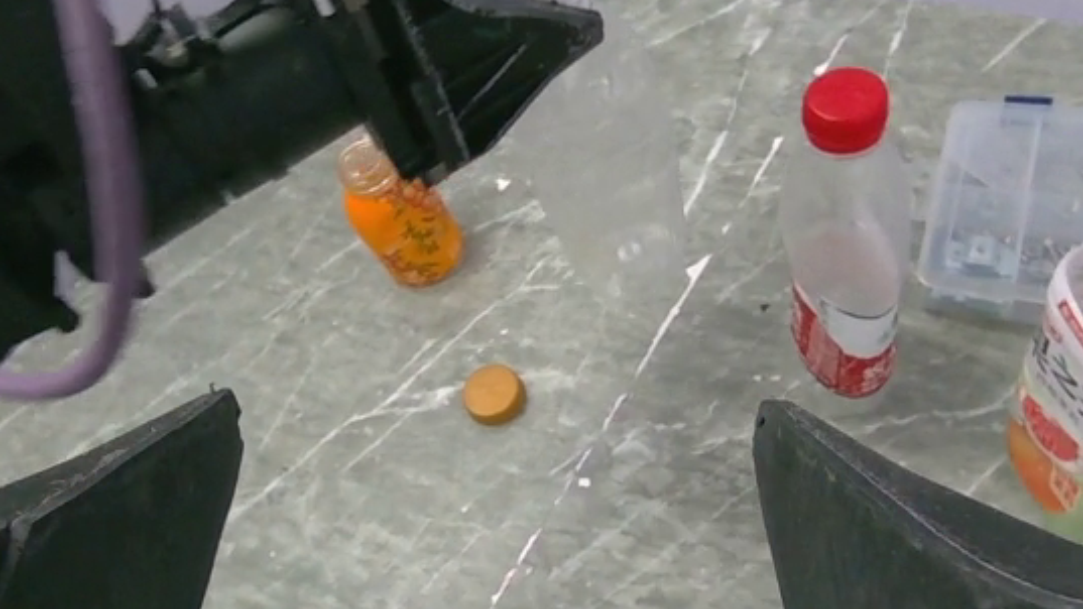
Q: Which would a lidar pulse from the camera bounce back from later: the white-labelled bottle at (x=846, y=206) or the squat orange bottle at (x=406, y=226)?
A: The squat orange bottle
Q: From the camera's view, which side of the white-labelled bottle at (x=846, y=206) should you push, right or left, to slide it away from the squat orange bottle at (x=406, y=226)?
A: Left
Q: In which direction, leftward or rightward from the camera, would a sideways sweep of the squat orange bottle at (x=406, y=226) bring it into contact with the white-labelled bottle at (x=846, y=206)?
A: Rightward
Q: If a function returns true when its first argument is nearer the camera, does `check(the squat orange bottle at (x=406, y=226), the white-labelled bottle at (x=846, y=206))` return true?
A: No
